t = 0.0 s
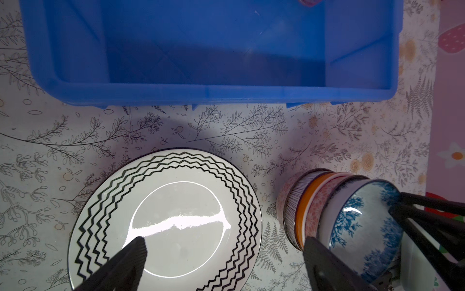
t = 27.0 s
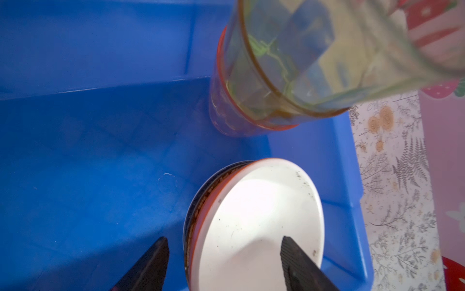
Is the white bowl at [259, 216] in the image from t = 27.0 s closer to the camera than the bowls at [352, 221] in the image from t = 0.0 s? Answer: yes
